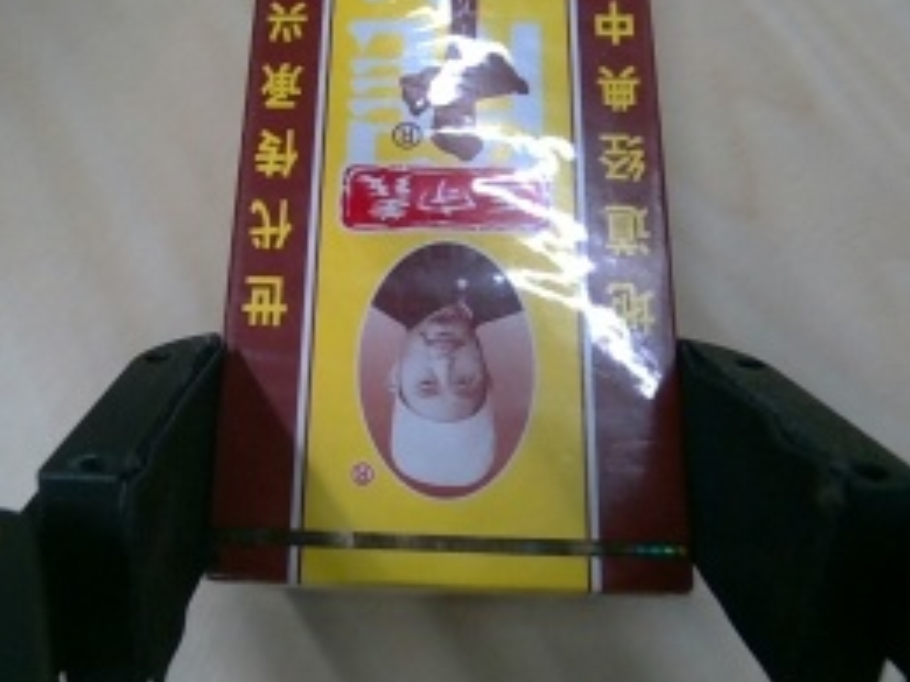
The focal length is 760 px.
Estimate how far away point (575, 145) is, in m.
0.092
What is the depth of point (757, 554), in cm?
7.2
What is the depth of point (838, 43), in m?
0.136
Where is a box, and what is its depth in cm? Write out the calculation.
Location: (453, 445)
Endpoints: (236, 251), (666, 251)
Span in the image = 666 − 236 = 430 px
Physical span ≈ 5.0 cm
Depth = focal length × physical span ÷ span in the image = 760 × 5.0 ÷ 430 = 8.8 cm
